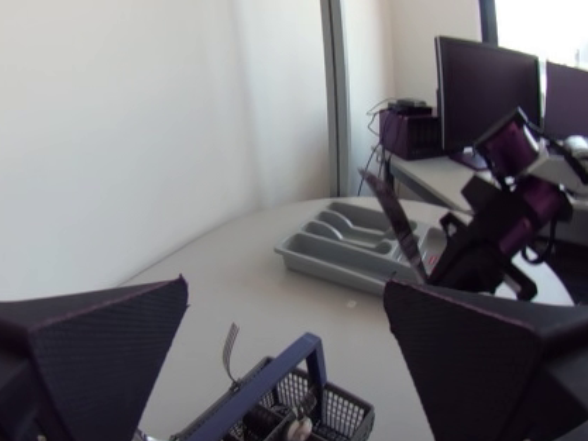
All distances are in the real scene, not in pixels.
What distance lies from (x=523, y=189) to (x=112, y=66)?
777mm

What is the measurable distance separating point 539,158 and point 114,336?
368mm

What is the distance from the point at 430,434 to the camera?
344 millimetres

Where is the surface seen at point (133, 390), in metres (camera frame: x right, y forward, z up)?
(-0.040, 0.066, -0.044)

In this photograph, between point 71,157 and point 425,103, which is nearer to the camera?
point 71,157

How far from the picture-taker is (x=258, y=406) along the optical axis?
314 mm

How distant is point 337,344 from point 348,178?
659 mm

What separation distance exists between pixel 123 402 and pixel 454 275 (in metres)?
0.307

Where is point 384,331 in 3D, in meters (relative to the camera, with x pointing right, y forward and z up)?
(0.163, 0.538, -0.202)

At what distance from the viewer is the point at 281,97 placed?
1070 mm

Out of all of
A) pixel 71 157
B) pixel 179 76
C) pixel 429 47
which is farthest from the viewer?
pixel 429 47

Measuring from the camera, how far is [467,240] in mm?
302

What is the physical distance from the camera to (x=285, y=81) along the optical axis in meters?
1.072

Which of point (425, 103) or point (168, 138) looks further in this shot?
point (425, 103)

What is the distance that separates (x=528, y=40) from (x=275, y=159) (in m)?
1.845

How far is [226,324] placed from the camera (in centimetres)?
58.1

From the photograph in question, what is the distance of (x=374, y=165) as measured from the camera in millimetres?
1680

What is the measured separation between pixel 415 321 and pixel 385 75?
2083 mm

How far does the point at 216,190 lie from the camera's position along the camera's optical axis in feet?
3.048

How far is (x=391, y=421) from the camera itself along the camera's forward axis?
0.375 metres

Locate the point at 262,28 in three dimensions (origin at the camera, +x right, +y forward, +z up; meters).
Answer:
(-0.099, 0.916, 0.631)

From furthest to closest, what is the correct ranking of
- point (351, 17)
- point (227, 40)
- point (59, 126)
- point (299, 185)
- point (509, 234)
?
point (351, 17) > point (299, 185) > point (227, 40) > point (59, 126) > point (509, 234)

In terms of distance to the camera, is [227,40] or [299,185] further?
[299,185]
